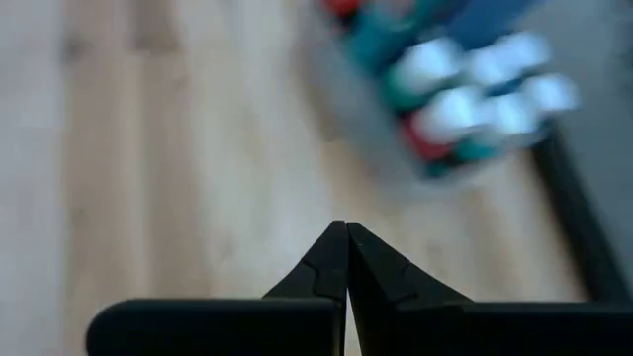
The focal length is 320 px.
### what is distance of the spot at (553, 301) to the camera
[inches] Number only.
11.2

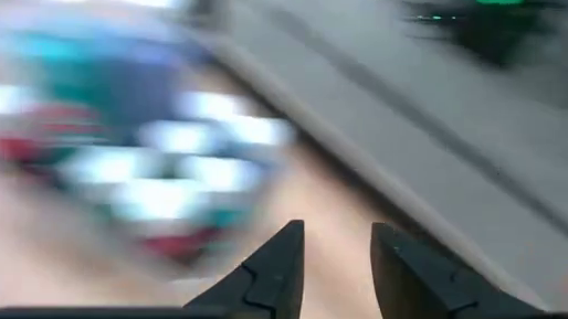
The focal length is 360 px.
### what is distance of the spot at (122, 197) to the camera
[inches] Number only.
8.1

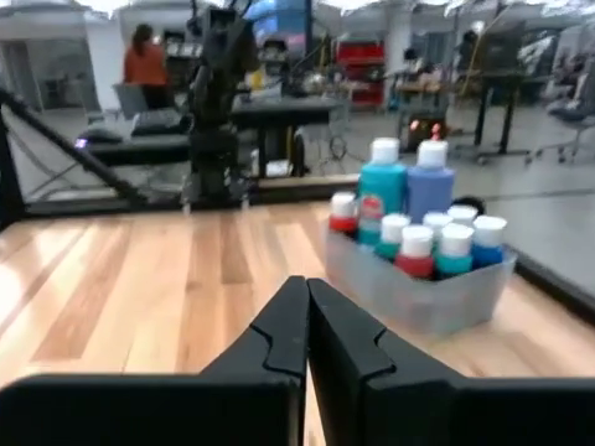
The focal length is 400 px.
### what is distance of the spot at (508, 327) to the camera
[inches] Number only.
16.2

